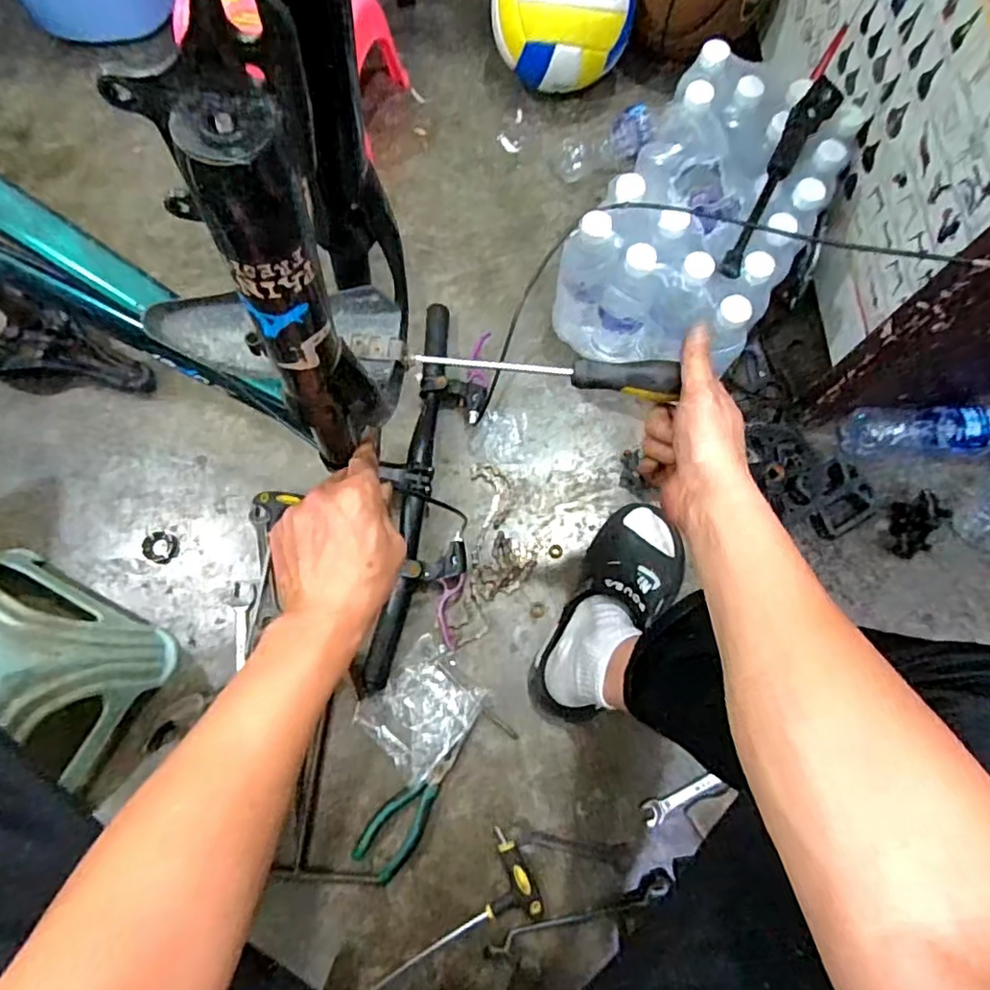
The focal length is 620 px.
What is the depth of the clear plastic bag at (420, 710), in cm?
73.1
